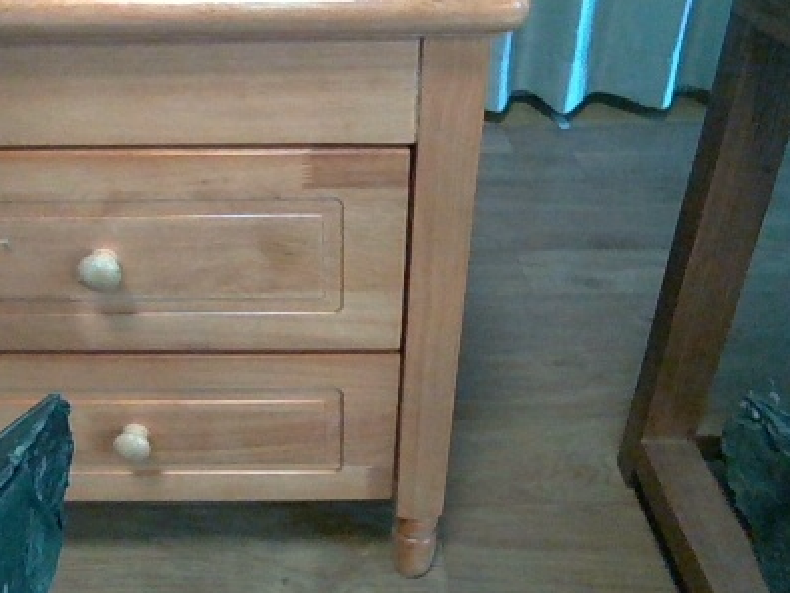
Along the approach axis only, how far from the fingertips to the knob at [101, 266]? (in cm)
32.4 cm
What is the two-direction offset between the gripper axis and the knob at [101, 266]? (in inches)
5.4 in to the left, 7.2 in down
